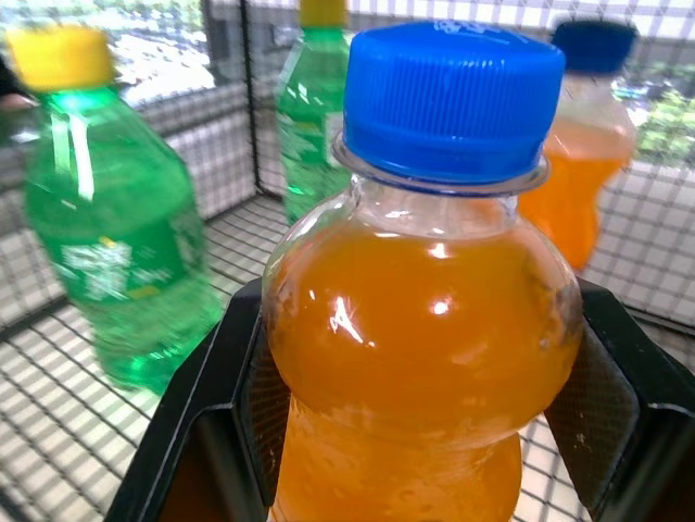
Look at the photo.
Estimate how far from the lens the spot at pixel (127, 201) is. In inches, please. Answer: I'd estimate 6.3 inches.
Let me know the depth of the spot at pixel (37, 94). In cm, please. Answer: 14.0 centimeters from the camera.
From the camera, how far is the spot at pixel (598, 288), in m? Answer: It's 0.077 meters away.
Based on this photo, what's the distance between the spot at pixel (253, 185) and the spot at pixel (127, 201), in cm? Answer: 25.6 centimeters or so.
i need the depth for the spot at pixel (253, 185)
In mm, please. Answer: 410 millimeters, roughly.
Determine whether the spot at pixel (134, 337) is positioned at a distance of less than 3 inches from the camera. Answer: nope
